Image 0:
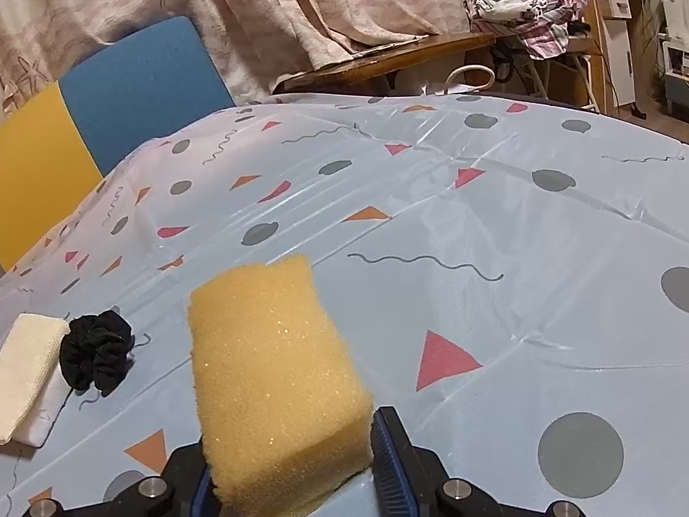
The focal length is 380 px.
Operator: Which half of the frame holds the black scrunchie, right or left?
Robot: Left
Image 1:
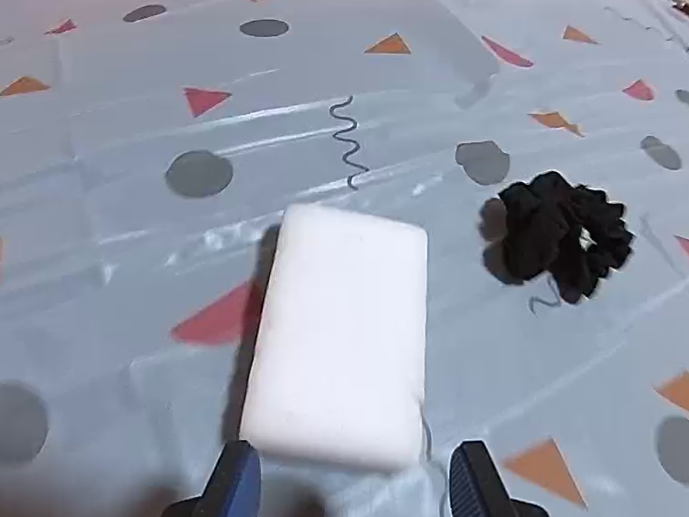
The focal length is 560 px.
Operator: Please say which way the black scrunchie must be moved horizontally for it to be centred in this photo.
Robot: Left
